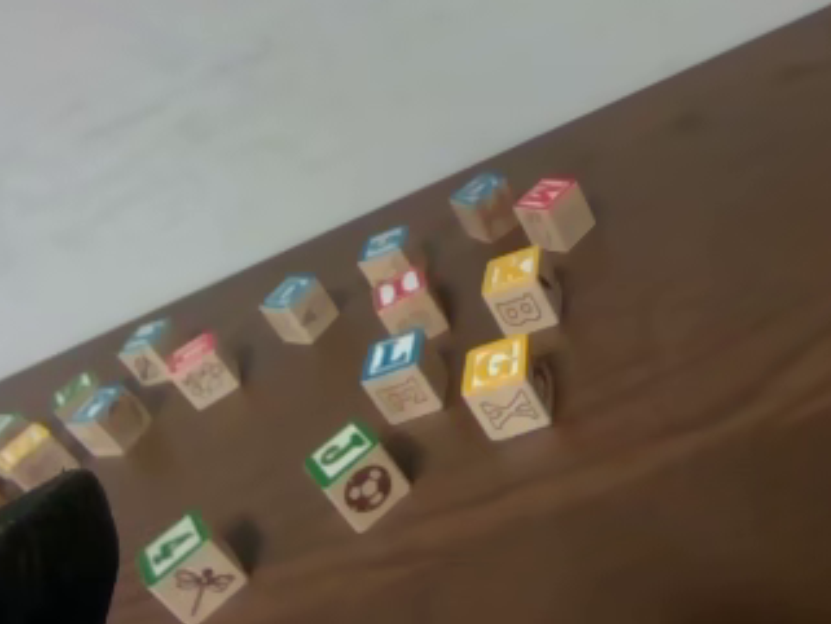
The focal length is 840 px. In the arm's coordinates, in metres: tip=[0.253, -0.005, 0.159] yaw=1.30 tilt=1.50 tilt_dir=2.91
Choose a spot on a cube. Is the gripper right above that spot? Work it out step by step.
Cube: pixel (190, 568)
Where the gripper would land: below the image
Gap right in the image ≈ -0.219 m
Gap up in the image ≈ 0.171 m
Image right, in the arm's axes = (cos(yaw), sin(yaw)) = (cos(1.30), sin(1.30)) = (0.267, 0.964)
Image up, in the arm's axes = (-sin(yaw), cos(yaw)) = (-0.964, 0.267)
Move = gap right × image right + gap up × image up = -0.219 × (0.267, 0.964) + 0.171 × (-0.964, 0.267) = (-0.223, -0.165) m
New position = tip + move = (0.253, -0.005) + (-0.223, -0.165) = (0.030, -0.170) m
Length of the move = √((-0.223)² + (-0.165)²) = 0.277 m
Lined up (within 0.02 m)? 0.277 ≥ 0.02, so no
